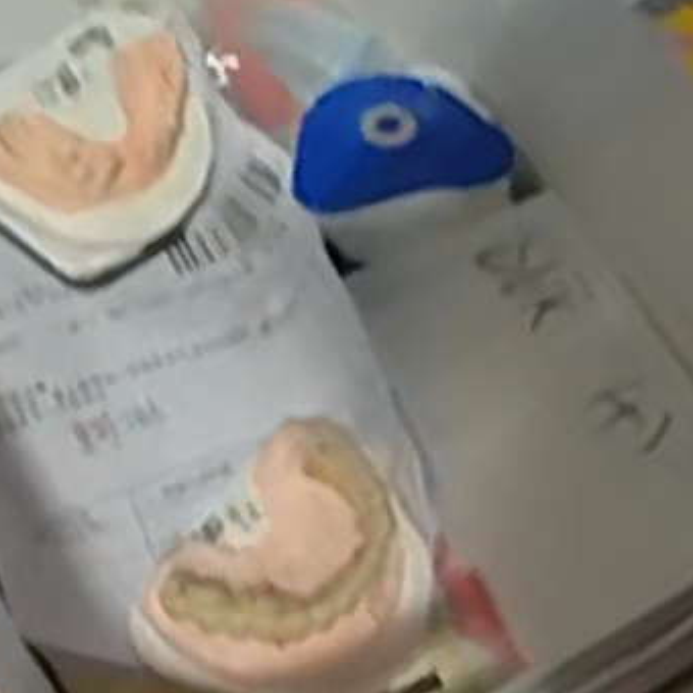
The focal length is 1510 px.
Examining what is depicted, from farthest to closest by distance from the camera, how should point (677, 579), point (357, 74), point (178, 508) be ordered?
point (357, 74)
point (178, 508)
point (677, 579)

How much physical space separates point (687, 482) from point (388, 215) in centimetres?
11.3

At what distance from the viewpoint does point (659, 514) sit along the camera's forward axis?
1.260 ft

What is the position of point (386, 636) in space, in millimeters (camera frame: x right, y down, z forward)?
(10, 73, 387)

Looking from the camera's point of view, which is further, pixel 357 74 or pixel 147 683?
pixel 357 74

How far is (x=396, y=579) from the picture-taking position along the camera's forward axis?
1.304 ft

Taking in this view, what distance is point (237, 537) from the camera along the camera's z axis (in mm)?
409

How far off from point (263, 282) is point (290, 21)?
92 mm

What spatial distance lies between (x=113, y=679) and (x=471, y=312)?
0.448ft

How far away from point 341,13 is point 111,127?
9.7cm

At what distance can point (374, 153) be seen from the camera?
45.0 cm

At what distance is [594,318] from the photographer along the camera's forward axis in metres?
0.407

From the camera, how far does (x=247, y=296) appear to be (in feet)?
1.513

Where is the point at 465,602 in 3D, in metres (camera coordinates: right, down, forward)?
(0.031, 0.067, 0.403)

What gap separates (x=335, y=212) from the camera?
1.434 ft

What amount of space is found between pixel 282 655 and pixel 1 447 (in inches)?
4.15

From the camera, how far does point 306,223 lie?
0.446 metres

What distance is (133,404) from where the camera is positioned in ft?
1.439

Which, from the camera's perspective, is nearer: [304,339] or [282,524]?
[282,524]

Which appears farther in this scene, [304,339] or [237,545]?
[304,339]

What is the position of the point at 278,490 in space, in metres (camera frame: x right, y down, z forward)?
(-0.019, 0.039, 0.414)

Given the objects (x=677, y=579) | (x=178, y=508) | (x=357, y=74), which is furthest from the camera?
(x=357, y=74)

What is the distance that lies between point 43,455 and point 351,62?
16.6 cm
